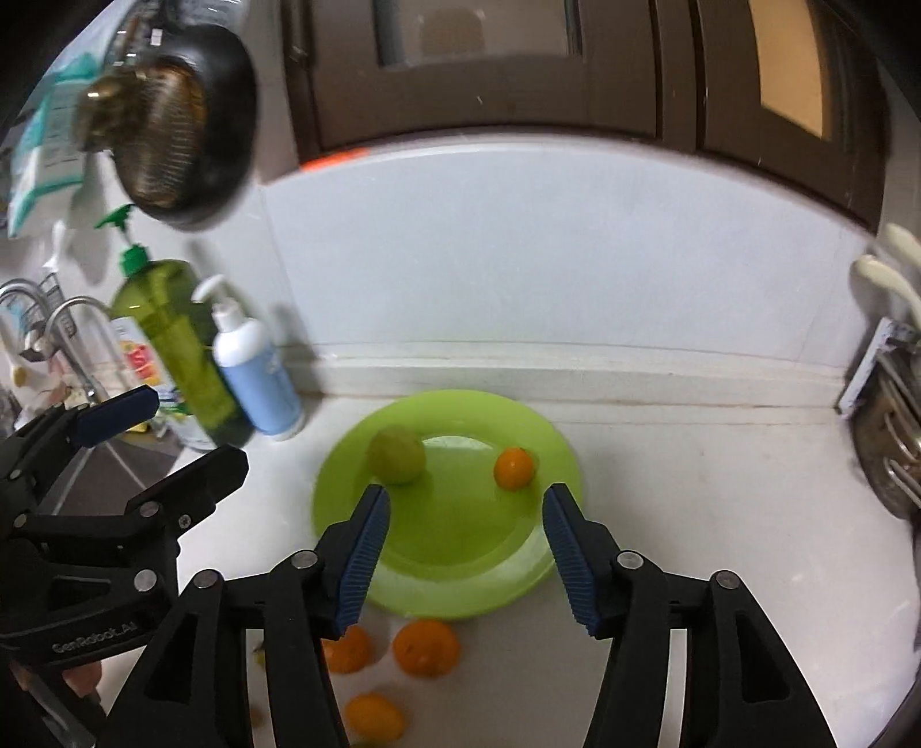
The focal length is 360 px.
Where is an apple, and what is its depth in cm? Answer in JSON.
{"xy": [398, 454], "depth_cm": 27.2}
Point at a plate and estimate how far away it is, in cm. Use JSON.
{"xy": [460, 564], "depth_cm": 24.0}
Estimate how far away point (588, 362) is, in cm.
33.7
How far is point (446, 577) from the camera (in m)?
0.230
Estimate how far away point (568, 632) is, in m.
0.198
